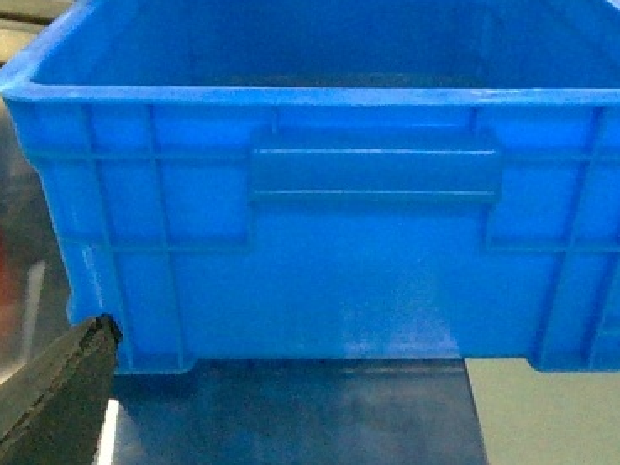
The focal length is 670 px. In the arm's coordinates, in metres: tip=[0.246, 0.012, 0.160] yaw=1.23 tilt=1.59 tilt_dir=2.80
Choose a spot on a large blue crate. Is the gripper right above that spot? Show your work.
Large blue crate: at (313, 136)
Spot straight below the gripper: below the image
Gap right in the image ≈ -0.016 m
Gap up in the image ≈ 0.184 m
Image right, in the arm's axes = (cos(yaw), sin(yaw)) = (cos(1.23), sin(1.23)) = (0.334, 0.942)
Image up, in the arm's axes = (-sin(yaw), cos(yaw)) = (-0.942, 0.334)
Move = gap right × image right + gap up × image up = -0.016 × (0.334, 0.942) + 0.184 × (-0.942, 0.334) = (-0.179, 0.046) m
Target = tip + move = (0.246, 0.012) + (-0.179, 0.046) = (0.067, 0.058) m
Distance to move = √((-0.179)² + 0.046²) = 0.185 m
Lined up (within 0.02 m)? 0.185 ≥ 0.02, so no
